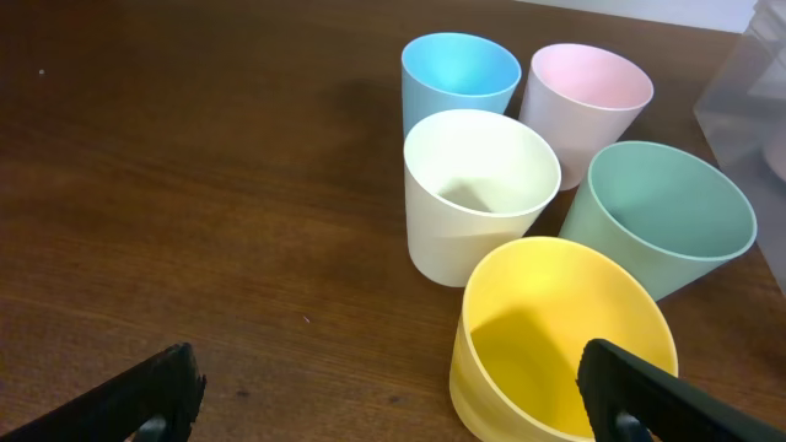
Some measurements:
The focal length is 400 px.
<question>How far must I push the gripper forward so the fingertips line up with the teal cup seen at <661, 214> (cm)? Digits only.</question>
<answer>13.9</answer>
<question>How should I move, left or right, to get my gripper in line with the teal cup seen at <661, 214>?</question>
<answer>right</answer>
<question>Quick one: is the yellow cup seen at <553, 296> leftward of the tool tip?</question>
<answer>no</answer>
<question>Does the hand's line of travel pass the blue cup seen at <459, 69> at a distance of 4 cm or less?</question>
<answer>no</answer>
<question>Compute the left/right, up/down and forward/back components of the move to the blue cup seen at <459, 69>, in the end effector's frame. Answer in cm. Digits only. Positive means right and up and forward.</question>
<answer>4.7, 4.5, 23.3</answer>
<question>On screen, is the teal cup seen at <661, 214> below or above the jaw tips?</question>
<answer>above</answer>
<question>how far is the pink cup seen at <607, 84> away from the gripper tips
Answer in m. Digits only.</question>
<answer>0.269</answer>
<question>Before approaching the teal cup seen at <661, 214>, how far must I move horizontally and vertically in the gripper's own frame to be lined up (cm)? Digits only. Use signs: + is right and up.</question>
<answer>15.6, -2.5</answer>
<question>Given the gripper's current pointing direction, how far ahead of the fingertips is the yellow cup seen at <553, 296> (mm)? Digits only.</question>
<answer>79</answer>
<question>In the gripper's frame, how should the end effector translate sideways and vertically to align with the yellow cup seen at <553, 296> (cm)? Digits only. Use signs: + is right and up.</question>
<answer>7.4, -4.0</answer>
